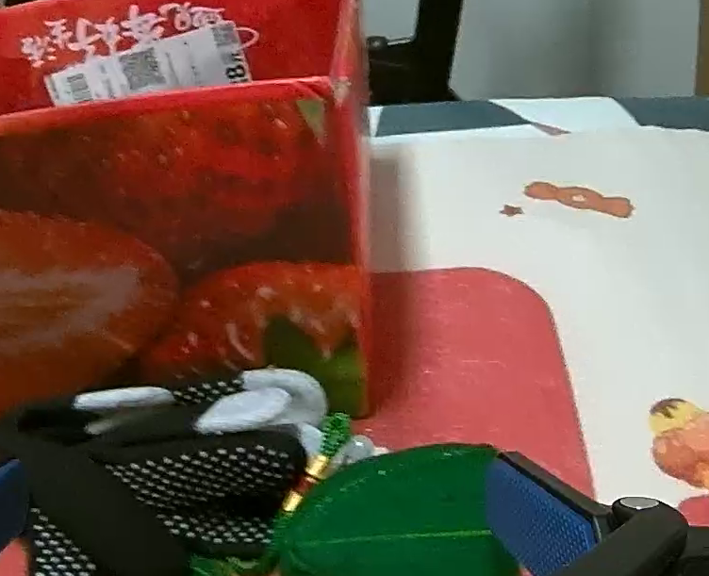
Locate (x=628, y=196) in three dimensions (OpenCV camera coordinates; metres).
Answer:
(0.150, -0.049, 0.363)

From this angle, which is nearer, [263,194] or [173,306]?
[263,194]

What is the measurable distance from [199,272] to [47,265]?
5.1 centimetres

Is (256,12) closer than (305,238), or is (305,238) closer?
(305,238)

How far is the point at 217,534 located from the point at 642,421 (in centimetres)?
15.1

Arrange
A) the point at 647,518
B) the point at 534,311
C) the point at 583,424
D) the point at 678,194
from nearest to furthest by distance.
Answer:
the point at 647,518, the point at 583,424, the point at 534,311, the point at 678,194

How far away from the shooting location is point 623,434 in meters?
0.232

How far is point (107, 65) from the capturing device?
1.273 ft

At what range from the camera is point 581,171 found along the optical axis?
0.389 metres

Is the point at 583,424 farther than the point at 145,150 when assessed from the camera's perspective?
Yes

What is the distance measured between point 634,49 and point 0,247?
0.926m

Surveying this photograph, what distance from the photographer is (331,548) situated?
6.17 inches

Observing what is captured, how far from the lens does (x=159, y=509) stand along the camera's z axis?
7.56 inches

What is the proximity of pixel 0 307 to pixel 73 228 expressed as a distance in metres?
0.049

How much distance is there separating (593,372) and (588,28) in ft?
3.487

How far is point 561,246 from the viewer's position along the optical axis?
1.082ft

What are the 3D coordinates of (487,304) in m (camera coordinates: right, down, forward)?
(0.057, 0.007, 0.298)

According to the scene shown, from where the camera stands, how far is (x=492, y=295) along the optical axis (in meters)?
0.303

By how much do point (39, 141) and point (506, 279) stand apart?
206mm

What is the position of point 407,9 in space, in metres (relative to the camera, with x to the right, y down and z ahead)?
(0.100, -0.473, 1.139)

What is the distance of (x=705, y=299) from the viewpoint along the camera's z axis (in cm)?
28.7

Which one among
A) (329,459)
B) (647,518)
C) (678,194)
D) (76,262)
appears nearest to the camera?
(647,518)

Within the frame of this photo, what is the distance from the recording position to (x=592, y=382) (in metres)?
0.255
